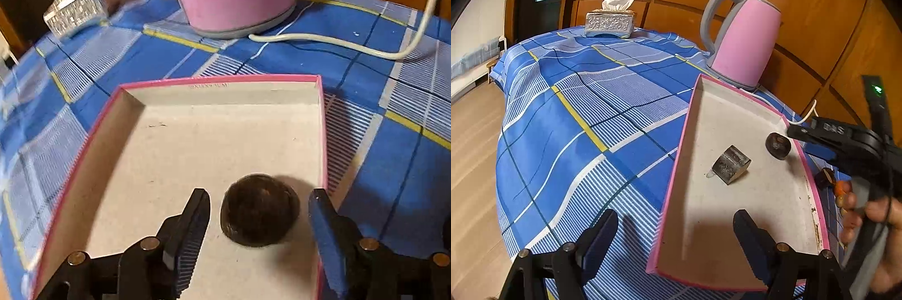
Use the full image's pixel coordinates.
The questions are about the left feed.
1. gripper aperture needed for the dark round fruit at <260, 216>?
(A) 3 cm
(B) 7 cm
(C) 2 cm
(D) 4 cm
D
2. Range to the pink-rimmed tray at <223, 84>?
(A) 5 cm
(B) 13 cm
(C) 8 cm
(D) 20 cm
D
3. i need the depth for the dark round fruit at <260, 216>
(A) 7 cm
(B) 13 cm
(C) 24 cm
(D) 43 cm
B
